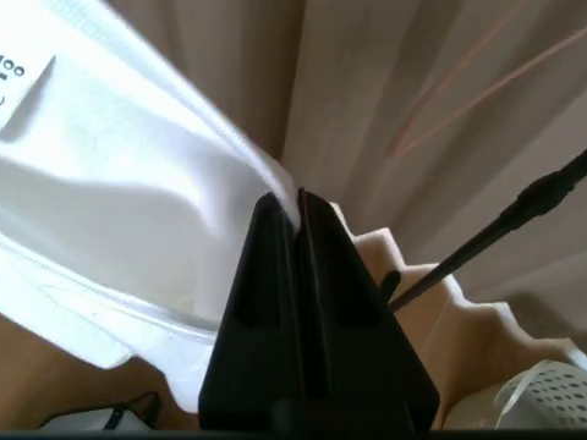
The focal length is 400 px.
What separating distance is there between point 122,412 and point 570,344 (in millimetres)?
1228

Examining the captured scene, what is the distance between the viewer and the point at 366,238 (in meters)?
1.296

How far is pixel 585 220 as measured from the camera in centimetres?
78.3

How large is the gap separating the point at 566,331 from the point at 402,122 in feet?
2.453

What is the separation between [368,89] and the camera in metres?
0.846

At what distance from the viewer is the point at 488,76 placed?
2.260 feet

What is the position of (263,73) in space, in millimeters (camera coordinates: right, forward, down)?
(-72, 940, -347)

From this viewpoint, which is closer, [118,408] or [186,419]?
[118,408]

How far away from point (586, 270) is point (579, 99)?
482 mm

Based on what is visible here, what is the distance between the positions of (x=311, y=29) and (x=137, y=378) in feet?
3.211

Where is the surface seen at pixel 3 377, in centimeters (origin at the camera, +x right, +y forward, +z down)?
(-80.8, 103.4, 43.9)

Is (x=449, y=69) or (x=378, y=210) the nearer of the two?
(x=449, y=69)

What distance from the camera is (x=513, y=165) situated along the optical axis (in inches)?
28.59

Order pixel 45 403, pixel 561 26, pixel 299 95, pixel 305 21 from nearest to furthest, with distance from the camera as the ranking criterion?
pixel 561 26 → pixel 305 21 → pixel 299 95 → pixel 45 403

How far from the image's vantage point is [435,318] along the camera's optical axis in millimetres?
1220

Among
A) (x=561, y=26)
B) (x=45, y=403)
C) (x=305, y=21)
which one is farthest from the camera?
(x=45, y=403)

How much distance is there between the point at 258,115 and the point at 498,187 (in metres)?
0.611

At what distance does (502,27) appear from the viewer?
59.6cm

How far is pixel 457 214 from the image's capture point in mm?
916

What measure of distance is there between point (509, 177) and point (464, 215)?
0.172 m

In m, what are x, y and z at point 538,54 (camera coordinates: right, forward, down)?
(0.359, 0.608, -0.244)

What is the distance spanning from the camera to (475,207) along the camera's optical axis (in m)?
0.877

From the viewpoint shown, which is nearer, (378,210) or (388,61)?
(388,61)
